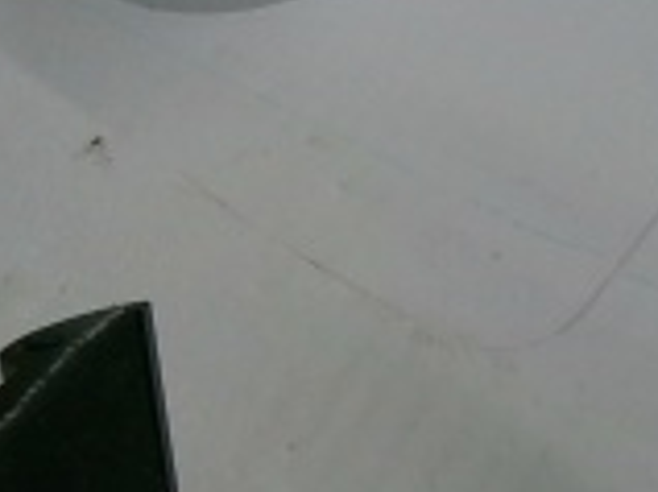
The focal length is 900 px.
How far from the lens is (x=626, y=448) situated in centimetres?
19.0

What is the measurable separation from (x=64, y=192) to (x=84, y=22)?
72 mm

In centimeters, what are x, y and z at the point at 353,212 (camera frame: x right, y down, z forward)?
(0.8, -0.9, 25.0)

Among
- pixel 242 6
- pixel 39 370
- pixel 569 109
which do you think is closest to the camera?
pixel 39 370

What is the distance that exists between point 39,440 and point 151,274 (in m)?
0.189

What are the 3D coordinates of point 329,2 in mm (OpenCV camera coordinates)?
(1, -78, 297)

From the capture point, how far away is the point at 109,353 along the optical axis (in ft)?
0.293

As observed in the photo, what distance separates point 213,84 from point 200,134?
1.9 cm

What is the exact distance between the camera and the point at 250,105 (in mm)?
285

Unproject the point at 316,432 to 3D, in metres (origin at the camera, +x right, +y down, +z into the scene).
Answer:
(-0.002, 0.045, 0.221)

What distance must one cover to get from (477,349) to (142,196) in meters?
0.118

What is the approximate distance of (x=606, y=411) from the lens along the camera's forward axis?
196 millimetres

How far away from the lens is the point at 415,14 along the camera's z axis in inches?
11.05

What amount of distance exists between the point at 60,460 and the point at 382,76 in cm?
20.8

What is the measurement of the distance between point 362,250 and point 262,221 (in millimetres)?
33

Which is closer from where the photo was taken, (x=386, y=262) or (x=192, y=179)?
(x=386, y=262)

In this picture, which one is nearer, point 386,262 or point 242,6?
point 386,262

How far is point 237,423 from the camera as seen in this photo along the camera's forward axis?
0.756ft

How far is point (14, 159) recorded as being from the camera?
0.310 metres

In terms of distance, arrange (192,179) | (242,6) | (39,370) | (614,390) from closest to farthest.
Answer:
(39,370)
(614,390)
(192,179)
(242,6)

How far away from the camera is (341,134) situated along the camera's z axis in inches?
10.48

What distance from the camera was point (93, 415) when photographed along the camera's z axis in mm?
86

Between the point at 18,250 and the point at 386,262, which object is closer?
the point at 386,262
